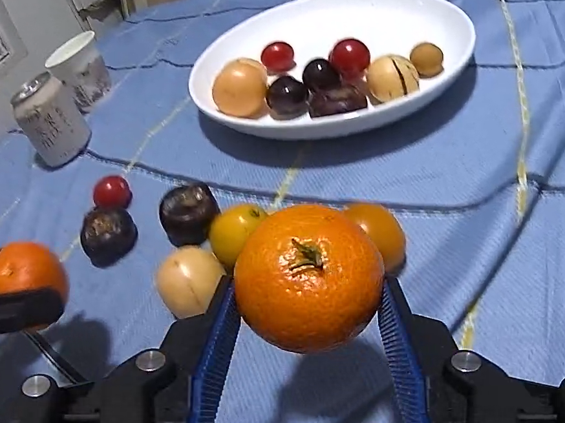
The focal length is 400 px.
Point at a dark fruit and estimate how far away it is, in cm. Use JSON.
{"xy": [187, 210], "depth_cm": 24.5}
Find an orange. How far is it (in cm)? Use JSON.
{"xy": [309, 271], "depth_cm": 10.3}
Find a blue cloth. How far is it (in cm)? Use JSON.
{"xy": [564, 196], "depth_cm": 20.4}
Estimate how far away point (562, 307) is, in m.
0.160
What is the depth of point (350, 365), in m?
0.175
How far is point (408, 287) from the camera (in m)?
0.195
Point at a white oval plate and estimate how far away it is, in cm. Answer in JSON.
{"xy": [388, 20], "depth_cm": 39.2}
